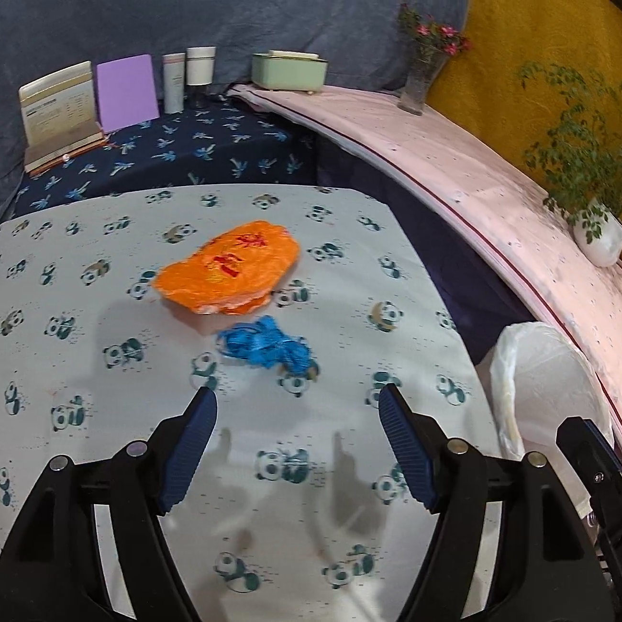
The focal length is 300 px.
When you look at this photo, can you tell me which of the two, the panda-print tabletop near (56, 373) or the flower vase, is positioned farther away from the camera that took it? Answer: flower vase
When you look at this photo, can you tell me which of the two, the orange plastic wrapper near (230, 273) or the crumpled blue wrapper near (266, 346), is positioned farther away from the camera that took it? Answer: orange plastic wrapper
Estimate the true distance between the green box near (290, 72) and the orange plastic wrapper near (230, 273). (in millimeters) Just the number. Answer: 714
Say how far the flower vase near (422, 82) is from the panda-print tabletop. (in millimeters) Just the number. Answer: 1201
